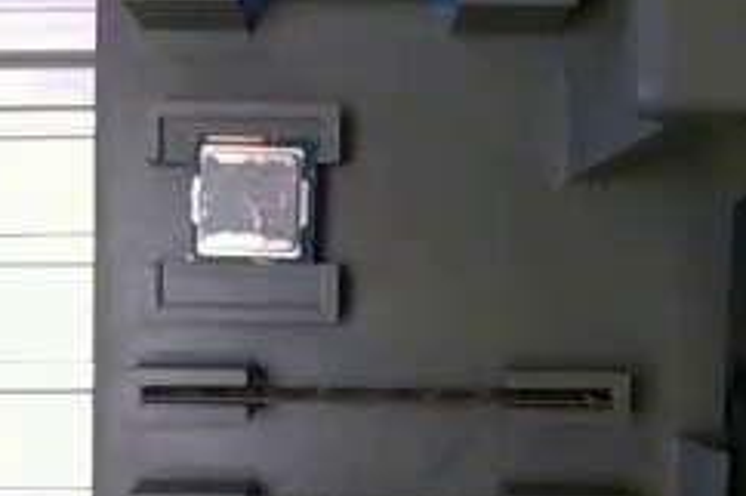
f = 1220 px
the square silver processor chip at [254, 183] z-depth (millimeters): 356
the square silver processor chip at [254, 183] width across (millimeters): 34
